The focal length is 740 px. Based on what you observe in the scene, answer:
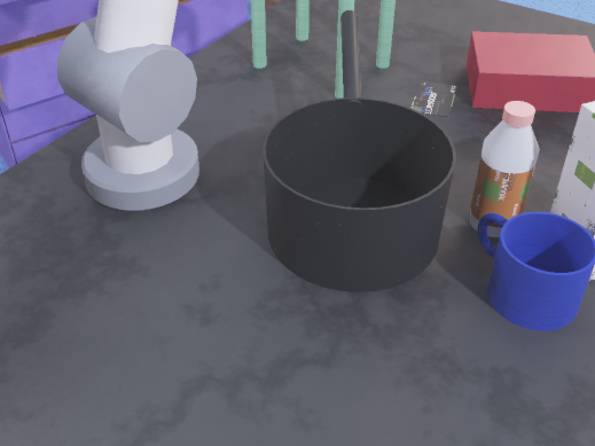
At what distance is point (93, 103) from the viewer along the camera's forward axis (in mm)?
807

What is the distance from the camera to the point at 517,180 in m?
0.794

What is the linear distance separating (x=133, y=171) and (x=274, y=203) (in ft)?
0.675

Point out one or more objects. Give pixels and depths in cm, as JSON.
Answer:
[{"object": "mug", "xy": [541, 250], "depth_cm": 79.0}, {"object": "pot", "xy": [355, 172], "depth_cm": 91.7}]

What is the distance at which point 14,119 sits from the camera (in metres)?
1.822

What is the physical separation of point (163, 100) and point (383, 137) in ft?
0.850

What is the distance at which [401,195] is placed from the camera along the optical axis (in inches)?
35.28

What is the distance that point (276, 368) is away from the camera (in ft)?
2.318

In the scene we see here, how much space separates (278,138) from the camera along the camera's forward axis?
0.825 metres

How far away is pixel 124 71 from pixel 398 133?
317mm

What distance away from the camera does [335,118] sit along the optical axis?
2.841 ft

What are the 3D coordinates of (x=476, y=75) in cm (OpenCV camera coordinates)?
(24.6, -20.4, 103.4)

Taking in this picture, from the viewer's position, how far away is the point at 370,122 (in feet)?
2.849

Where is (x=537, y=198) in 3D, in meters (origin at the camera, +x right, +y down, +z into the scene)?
(0.284, -0.029, 0.899)
